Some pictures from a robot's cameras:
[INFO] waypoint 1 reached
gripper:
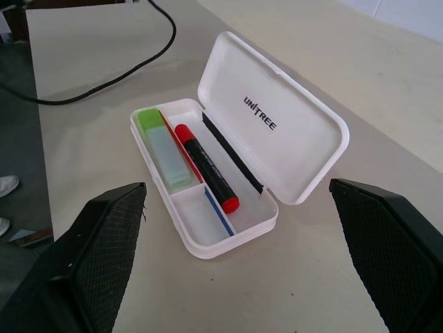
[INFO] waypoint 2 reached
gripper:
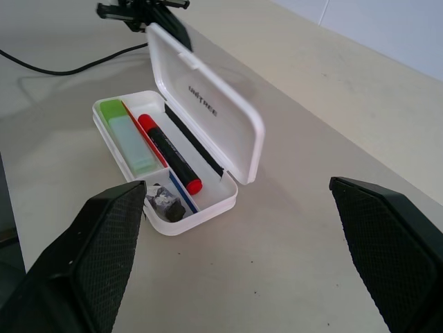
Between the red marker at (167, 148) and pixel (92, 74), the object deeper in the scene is pixel (92, 74).
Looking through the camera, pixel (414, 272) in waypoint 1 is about 2.4 inches away.
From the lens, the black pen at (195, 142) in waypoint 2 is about 12.3 inches away.
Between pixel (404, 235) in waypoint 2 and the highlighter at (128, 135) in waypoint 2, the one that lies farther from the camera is the highlighter at (128, 135) in waypoint 2.
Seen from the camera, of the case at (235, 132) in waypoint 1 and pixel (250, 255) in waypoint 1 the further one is the case at (235, 132) in waypoint 1.
